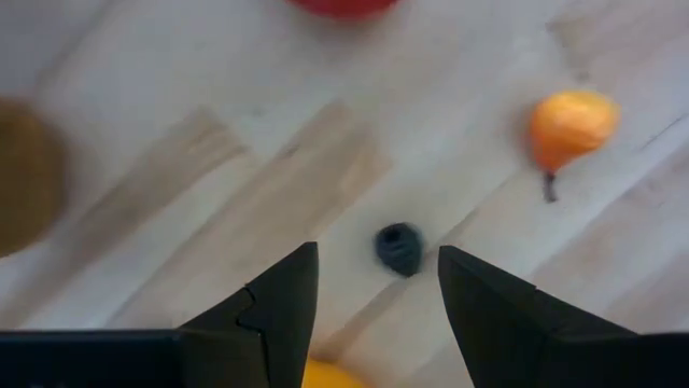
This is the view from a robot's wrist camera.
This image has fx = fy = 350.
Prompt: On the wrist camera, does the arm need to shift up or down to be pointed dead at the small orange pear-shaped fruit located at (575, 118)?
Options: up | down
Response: up

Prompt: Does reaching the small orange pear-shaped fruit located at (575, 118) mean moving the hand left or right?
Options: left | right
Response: right

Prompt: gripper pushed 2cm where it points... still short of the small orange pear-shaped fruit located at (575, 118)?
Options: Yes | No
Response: Yes

